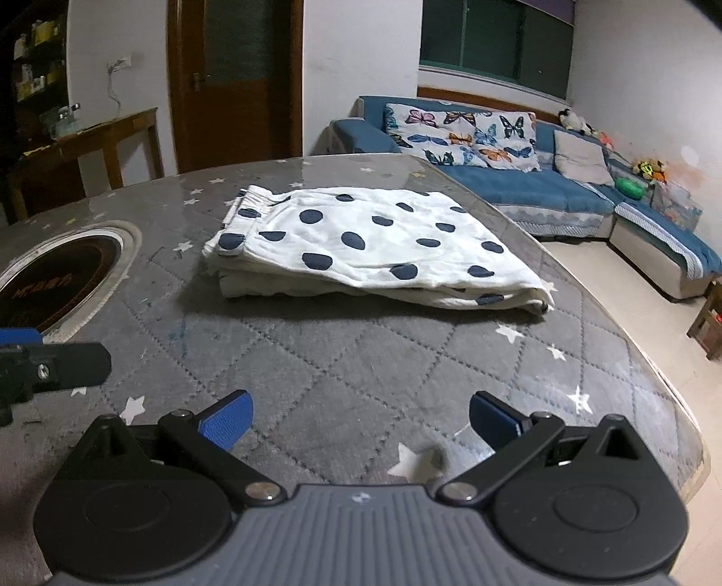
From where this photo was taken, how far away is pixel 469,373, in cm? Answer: 19.9 cm.
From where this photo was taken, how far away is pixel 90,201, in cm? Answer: 46.1 cm.
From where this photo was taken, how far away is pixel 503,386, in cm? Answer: 19.2 cm.
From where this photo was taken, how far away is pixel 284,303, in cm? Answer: 24.5 cm.
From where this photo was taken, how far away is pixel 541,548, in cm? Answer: 3.6 cm.
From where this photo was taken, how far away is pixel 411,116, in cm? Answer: 181.9 cm.
